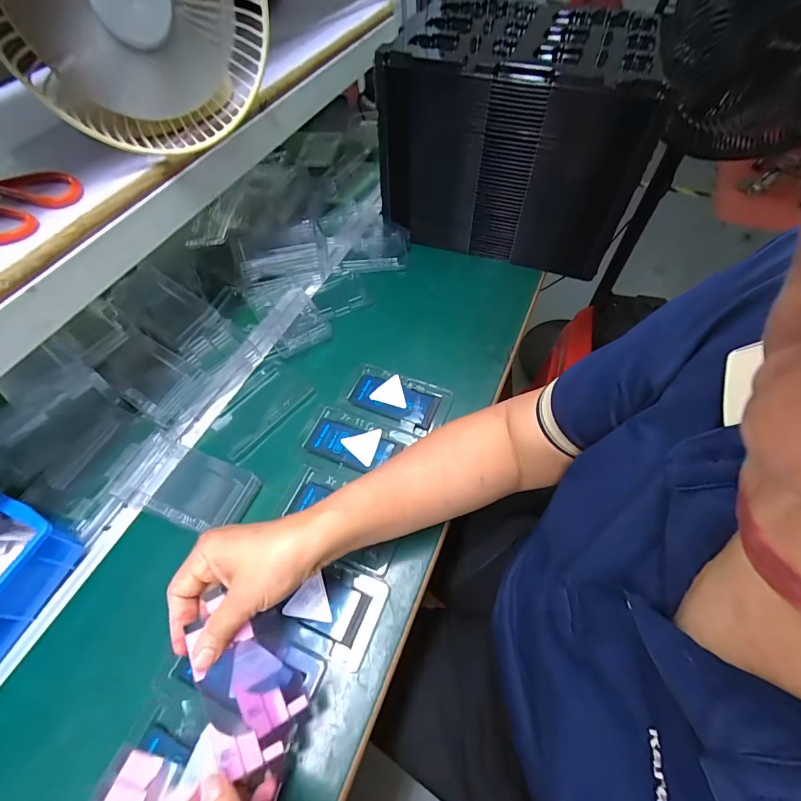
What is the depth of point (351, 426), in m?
0.45
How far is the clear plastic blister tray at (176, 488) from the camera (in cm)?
42.1
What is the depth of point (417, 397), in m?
0.48
